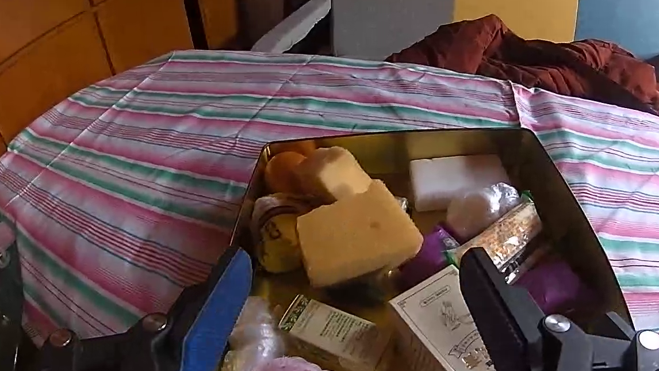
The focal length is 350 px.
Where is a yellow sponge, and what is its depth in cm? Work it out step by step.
Location: (360, 234)
Endpoints: (337, 200), (372, 271)
Size in pixels = √((372 − 337)² + (271 − 200)²) = 79 px
Actual size ≈ 5.2 cm
Distance from the camera = focal length × actual size ÷ size in pixels = 350 × 5.2 ÷ 79 = 23.0 cm
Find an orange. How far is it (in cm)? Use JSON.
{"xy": [280, 178], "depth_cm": 31.5}
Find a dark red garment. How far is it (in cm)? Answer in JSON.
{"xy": [590, 68], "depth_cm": 54.0}
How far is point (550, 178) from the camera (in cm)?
29.1
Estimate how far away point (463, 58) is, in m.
0.613
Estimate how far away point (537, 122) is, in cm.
44.1
